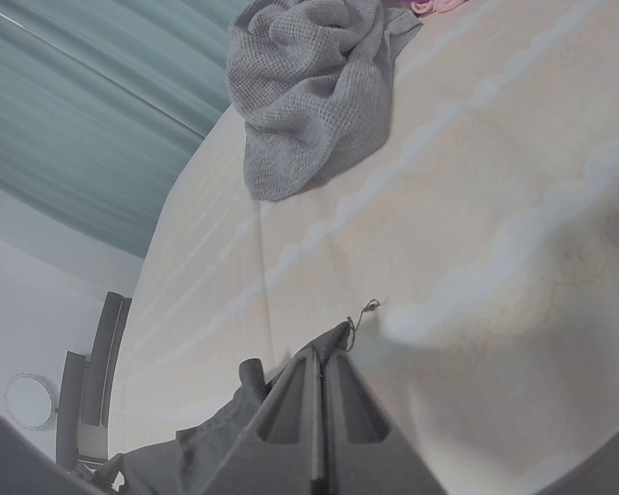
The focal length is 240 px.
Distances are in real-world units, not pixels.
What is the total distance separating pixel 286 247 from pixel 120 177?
2098mm

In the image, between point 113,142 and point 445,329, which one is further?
point 113,142

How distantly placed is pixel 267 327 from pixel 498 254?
13.8cm

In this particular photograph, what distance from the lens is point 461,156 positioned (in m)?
0.10

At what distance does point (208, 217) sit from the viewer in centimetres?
36.6

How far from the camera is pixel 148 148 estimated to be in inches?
54.20

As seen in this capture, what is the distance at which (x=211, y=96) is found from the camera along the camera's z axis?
116.5cm

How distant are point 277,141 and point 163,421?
358mm

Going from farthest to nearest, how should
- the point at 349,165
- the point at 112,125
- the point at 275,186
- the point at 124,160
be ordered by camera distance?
the point at 124,160
the point at 112,125
the point at 275,186
the point at 349,165

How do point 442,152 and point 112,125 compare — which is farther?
point 112,125

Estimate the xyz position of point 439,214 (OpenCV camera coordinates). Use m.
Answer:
(0.059, -0.014, 0.098)

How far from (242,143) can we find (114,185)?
192.5 centimetres

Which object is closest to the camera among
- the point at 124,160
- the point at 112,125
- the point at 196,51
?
the point at 196,51

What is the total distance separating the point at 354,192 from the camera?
143 millimetres

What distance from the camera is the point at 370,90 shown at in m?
0.13

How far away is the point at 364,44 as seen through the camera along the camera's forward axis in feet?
0.47

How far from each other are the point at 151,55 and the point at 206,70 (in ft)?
1.14

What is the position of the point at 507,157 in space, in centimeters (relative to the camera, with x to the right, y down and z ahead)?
(8.7, -3.8, 8.0)

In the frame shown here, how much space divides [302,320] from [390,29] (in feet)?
0.83

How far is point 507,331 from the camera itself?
64 mm

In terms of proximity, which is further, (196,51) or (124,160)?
(124,160)

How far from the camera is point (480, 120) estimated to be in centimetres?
9.4

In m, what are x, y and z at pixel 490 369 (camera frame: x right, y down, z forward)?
(0.062, 0.043, 0.064)
